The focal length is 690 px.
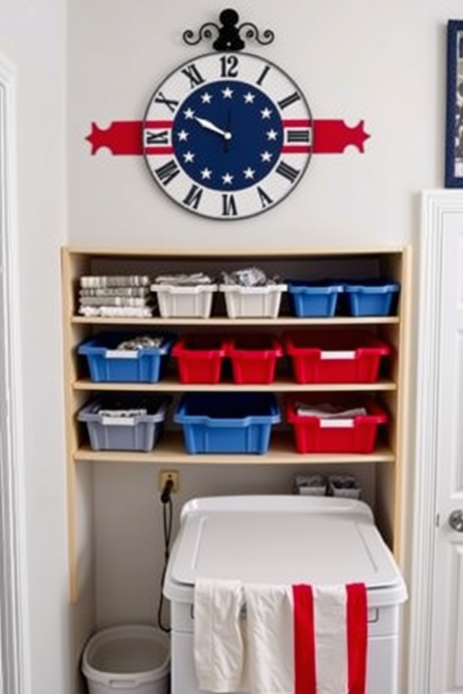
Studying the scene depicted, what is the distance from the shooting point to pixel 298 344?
226 centimetres

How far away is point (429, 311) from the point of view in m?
2.20

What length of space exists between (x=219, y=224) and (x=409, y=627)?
1.47 metres

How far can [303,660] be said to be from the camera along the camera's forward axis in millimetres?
1736

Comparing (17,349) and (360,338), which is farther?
(360,338)

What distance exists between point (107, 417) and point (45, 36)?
1100 mm

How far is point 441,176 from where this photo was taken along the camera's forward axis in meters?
2.18

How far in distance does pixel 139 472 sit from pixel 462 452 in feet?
3.55

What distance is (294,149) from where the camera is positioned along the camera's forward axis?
2.17m

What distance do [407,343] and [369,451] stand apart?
36 cm

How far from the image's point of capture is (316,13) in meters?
2.15

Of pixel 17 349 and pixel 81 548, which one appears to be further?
pixel 81 548

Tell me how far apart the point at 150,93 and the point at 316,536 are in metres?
1.47

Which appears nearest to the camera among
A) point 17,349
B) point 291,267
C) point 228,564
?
point 17,349

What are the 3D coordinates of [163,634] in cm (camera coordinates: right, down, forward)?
(-23, 99, 236)

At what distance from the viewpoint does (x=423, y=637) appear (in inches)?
89.6

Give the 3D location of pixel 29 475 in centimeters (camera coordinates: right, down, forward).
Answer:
(-51, 32, 172)

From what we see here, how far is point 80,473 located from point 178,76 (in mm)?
1295

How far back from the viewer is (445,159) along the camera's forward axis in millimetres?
2166

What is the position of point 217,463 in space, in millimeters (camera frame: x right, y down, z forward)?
(-45, 366, 2158)

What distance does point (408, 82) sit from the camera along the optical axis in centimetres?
217

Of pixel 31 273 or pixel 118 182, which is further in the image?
pixel 118 182

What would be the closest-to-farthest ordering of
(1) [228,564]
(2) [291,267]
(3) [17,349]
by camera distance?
1. (3) [17,349]
2. (1) [228,564]
3. (2) [291,267]
